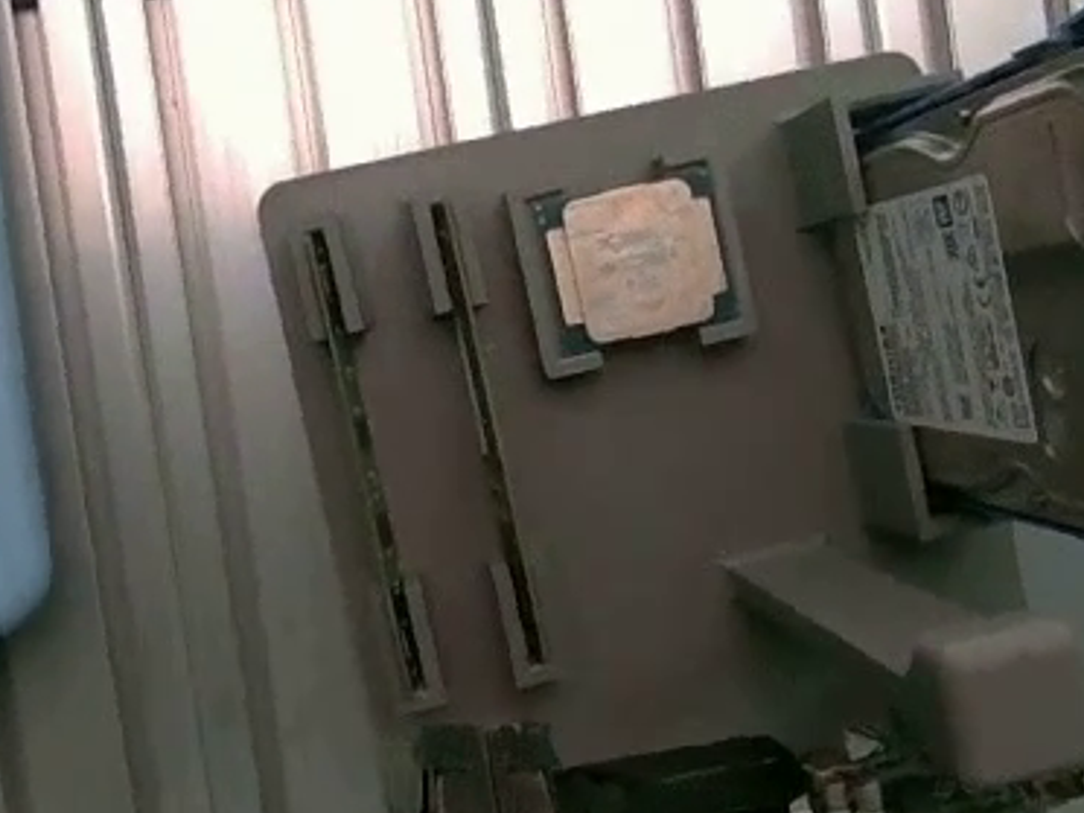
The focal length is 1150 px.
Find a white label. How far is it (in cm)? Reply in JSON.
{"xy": [931, 254], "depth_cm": 28.5}
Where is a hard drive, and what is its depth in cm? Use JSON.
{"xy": [1035, 254], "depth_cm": 24.1}
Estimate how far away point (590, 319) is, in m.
0.334
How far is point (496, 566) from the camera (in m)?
0.332
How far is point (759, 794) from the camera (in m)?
0.286
